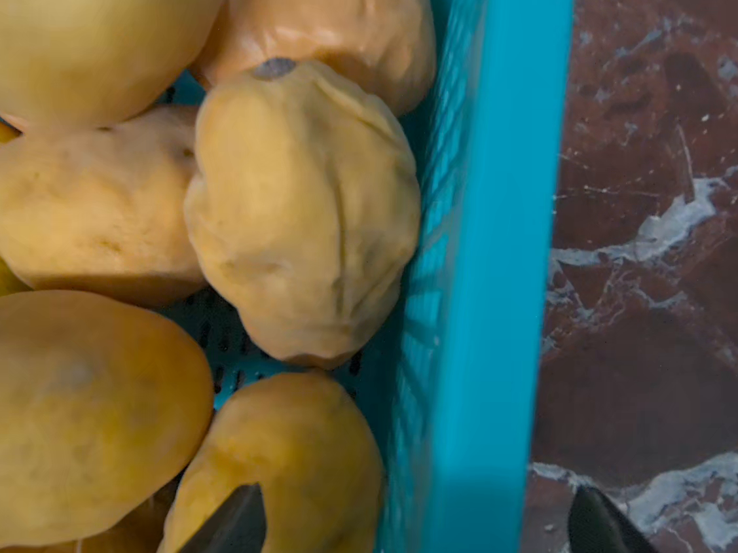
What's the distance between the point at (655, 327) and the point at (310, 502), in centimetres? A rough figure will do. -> approx. 13 centimetres
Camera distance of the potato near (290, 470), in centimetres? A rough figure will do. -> approx. 12 centimetres
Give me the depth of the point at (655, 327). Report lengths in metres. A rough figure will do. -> approx. 0.15 metres
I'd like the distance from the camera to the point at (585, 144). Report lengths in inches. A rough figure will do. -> approx. 6 inches
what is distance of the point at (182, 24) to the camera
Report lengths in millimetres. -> approx. 116 millimetres
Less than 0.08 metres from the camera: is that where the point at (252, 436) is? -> no
